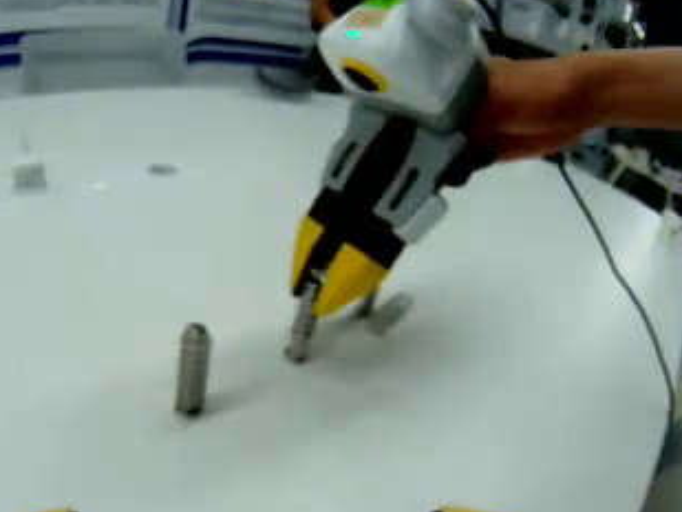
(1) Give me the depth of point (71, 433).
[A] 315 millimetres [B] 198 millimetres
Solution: B
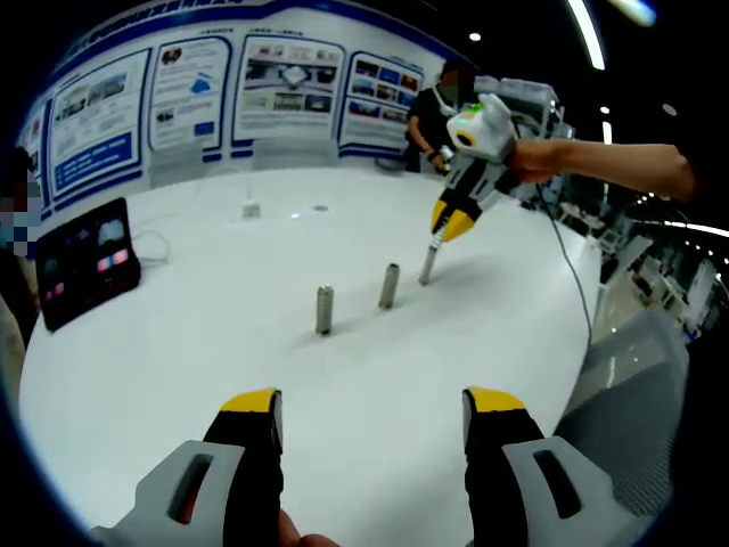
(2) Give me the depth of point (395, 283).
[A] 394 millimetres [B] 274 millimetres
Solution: B
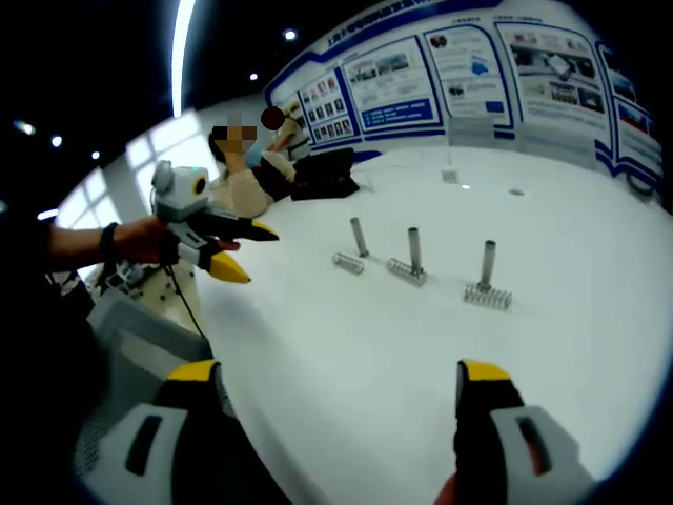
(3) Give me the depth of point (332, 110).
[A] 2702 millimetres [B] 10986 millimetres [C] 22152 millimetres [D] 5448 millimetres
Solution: A
